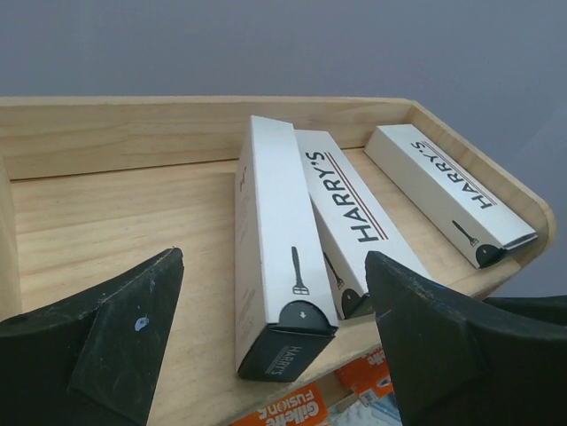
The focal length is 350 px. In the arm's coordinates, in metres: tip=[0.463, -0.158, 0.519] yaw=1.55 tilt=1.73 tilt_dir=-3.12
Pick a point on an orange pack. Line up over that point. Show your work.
Orange pack: pixel (304, 408)
Going straight down, the gripper lands at: (265, 276)
Error right in the picture ~ 0.106 m
Error up in the picture ~ 0.040 m (measured in the arm's xy plane; from this camera angle, the point appears below the landing spot)
Picture right, in the arm's axes = (cos(yaw), sin(yaw)) = (cos(1.55), sin(1.55)) = (0.021, 1.000)
Picture up, in the arm's axes = (-sin(yaw), cos(yaw)) = (-1.000, 0.021)
Move = error right * picture right + error up * picture up = 0.106 * (0.021, 1.000) + 0.040 * (-1.000, 0.021) = (-0.038, 0.107) m
New position = tip + move = (0.463, -0.158) + (-0.038, 0.107) = (0.425, -0.051) m
Length of the move = sqrt((-0.038)**2 + 0.107**2) = 0.114 m
Lined up before moving (within 0.02 m)? 0.114 >= 0.02, so no
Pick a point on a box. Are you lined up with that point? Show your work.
Box: pixel (477, 222)
Going straight down, the gripper lands at: (265, 276)
Error right in the picture ~ 0.184 m
Error up in the picture ~ 0.112 m
Picture right, in the arm's axes = (cos(yaw), sin(yaw)) = (cos(1.55), sin(1.55)) = (0.021, 1.000)
Picture up, in the arm's axes = (-sin(yaw), cos(yaw)) = (-1.000, 0.021)
Move = error right * picture right + error up * picture up = 0.184 * (0.021, 1.000) + 0.112 * (-1.000, 0.021) = (-0.108, 0.186) m
New position = tip + move = (0.463, -0.158) + (-0.108, 0.186) = (0.355, 0.028) m
Length of the move = sqrt((-0.108)**2 + 0.186**2) = 0.215 m
Lined up (within 0.02 m)? 0.215 >= 0.02, so no
